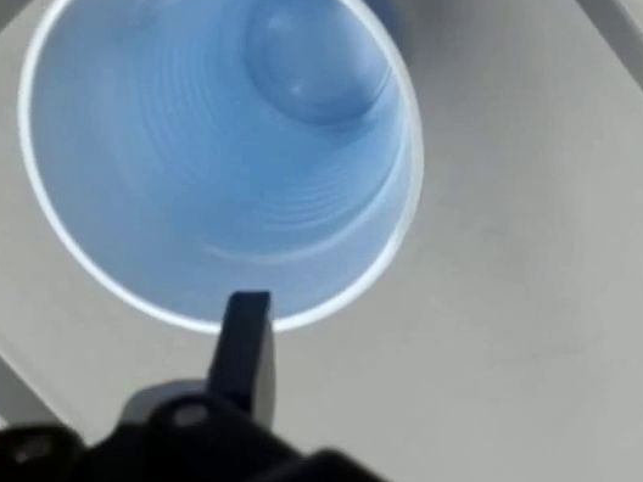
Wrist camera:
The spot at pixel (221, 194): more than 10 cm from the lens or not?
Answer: yes
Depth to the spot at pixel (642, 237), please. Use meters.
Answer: Somewhere near 0.306 m.
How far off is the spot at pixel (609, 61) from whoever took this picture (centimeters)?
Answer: Estimated at 28.7 cm.
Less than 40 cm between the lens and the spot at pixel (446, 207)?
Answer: yes
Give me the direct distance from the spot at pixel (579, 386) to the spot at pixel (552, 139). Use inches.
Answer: They're about 3.8 in apart.
